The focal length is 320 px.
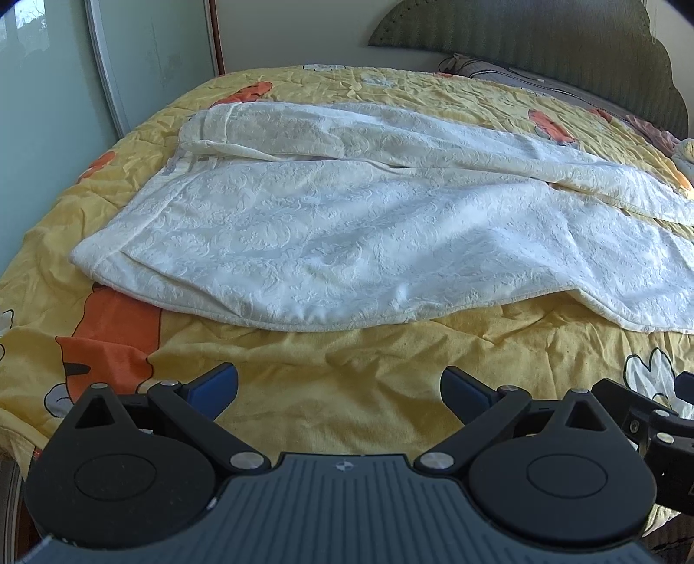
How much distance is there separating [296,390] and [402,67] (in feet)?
5.009

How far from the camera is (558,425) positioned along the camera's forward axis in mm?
65

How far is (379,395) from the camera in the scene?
16.1cm

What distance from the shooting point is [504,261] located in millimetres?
185

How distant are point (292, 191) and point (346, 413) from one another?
7.66 inches

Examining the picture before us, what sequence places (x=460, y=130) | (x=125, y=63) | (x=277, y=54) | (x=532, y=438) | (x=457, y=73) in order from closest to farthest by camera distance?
(x=532, y=438) < (x=460, y=130) < (x=125, y=63) < (x=457, y=73) < (x=277, y=54)

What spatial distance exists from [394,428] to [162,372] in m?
0.133

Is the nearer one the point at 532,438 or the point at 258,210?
the point at 532,438

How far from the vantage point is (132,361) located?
0.163 meters

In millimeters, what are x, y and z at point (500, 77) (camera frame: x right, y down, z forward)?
(541, -733, 837)

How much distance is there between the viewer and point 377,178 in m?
0.289

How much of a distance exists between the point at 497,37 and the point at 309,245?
4.950ft

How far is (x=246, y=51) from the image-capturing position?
1.188 metres

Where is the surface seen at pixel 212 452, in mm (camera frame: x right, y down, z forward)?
(-29, 36, 61)

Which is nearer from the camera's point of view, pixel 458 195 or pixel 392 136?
pixel 458 195

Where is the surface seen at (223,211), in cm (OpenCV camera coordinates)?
(-10.1, -6.7, 25.5)

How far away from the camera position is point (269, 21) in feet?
3.502

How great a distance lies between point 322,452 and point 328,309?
7.8 centimetres

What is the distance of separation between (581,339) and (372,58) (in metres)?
1.491

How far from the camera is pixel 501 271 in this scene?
0.579 ft

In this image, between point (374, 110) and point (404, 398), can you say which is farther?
point (374, 110)

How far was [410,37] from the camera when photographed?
106.7 cm

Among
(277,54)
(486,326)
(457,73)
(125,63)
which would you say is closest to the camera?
(486,326)
